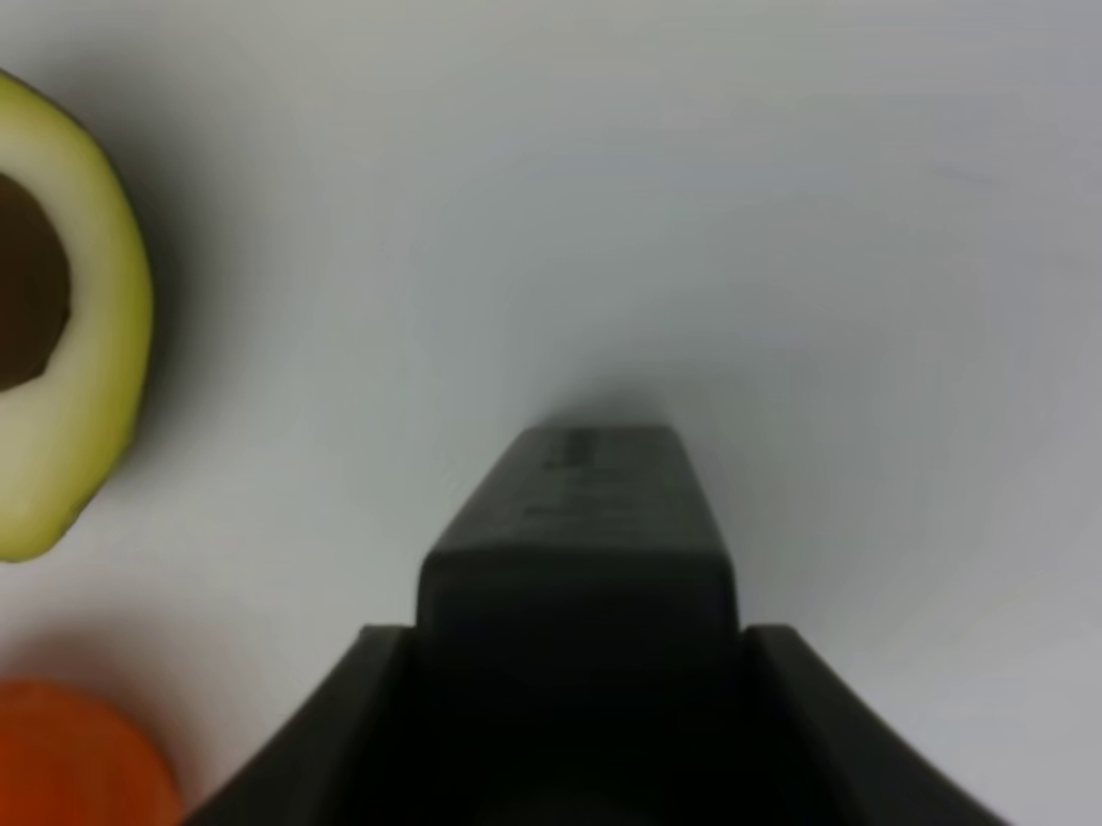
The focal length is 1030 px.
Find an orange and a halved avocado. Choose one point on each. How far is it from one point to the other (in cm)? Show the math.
Orange: pixel (78, 764), depth ≈ 8.5 cm
Halved avocado: pixel (74, 267), depth ≈ 18.5 cm
Offset across the image ≈ 7.1 cm
Depth offset = 18.5 − 8.5 = 10.0 cm
Distance = √(offset across the image² + depth offset²) = √(7.1² + 10.0²) = 12.3 cm
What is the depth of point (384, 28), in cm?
20.5
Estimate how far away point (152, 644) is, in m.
0.224
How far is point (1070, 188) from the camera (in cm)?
19.5
